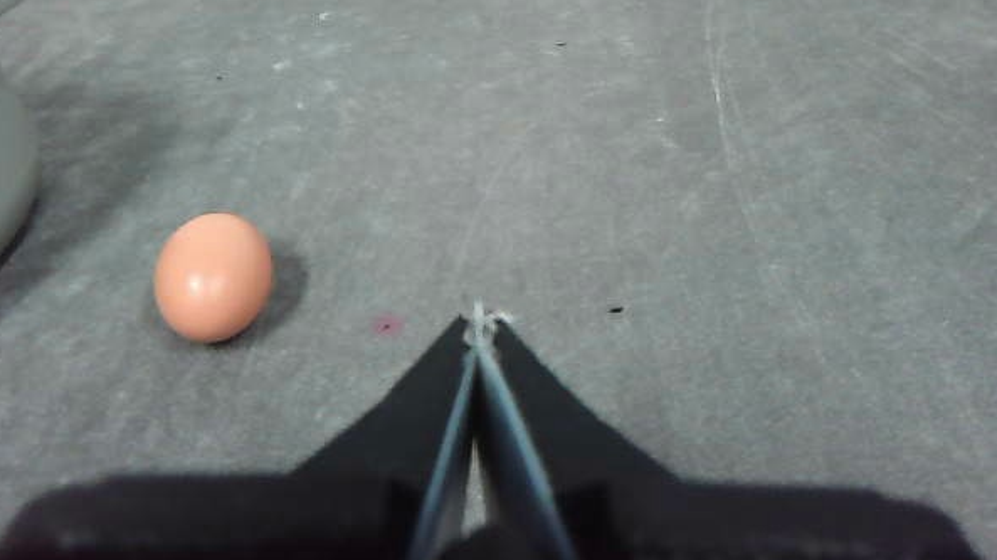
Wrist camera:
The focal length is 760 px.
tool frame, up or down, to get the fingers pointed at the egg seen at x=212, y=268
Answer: It's down in the gripper's frame.
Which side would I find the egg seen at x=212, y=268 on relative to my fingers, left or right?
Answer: Easy: left.
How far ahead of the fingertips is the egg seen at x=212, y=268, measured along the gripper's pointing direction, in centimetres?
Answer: That'd be 13.7 centimetres.
